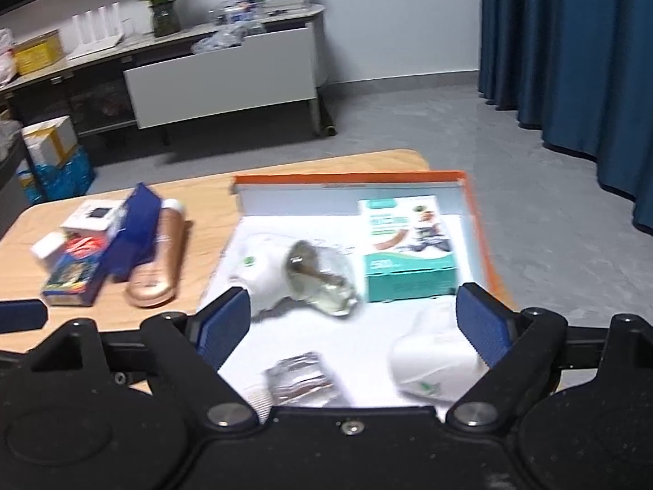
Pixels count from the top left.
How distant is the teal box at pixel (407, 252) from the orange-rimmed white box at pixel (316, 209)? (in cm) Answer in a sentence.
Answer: Taking depth into account, the orange-rimmed white box at pixel (316, 209) and the teal box at pixel (407, 252) are 12.8 centimeters apart.
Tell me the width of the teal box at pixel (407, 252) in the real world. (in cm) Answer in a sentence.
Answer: Side to side, the width of the teal box at pixel (407, 252) is about 6.9 centimeters.
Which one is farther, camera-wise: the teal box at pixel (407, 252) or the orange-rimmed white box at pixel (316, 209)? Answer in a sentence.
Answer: Seen from the camera, of the teal box at pixel (407, 252) and the orange-rimmed white box at pixel (316, 209) the further one is the orange-rimmed white box.
